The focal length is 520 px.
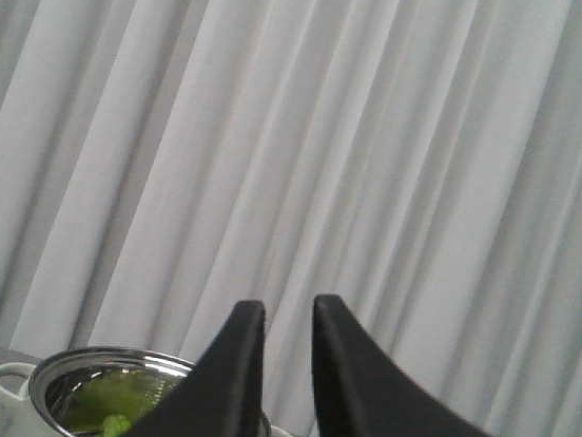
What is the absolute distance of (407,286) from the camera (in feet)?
2.955

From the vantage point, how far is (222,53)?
84.5 cm

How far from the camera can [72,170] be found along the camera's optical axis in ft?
2.776

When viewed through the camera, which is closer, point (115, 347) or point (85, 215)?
point (115, 347)

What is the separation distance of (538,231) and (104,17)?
0.808 m

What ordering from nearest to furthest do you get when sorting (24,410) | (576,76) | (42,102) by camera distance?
(24,410), (42,102), (576,76)

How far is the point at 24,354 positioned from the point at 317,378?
2.798ft

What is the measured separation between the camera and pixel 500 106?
0.878 m

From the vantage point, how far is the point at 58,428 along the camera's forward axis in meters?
0.420

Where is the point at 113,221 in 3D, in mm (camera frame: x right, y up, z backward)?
(-291, -4, -858)

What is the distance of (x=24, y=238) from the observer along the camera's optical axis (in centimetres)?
85.1

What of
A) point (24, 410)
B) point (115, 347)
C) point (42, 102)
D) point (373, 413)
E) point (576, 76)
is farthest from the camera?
point (576, 76)

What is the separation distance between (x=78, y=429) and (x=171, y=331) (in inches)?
12.86

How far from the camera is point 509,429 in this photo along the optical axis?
3.103 feet

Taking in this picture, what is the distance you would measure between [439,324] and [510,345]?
0.434ft

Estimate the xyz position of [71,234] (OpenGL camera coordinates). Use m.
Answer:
(-0.348, -0.026, -0.831)

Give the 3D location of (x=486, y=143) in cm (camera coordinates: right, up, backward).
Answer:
(32.6, 12.6, -88.0)

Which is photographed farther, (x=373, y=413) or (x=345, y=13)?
(x=345, y=13)

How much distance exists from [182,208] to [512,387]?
634 millimetres

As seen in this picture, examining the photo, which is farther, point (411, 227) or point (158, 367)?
point (411, 227)

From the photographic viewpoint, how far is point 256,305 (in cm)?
11.3

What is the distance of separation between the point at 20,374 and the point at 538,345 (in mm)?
808

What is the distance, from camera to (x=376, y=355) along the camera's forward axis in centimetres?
9.2
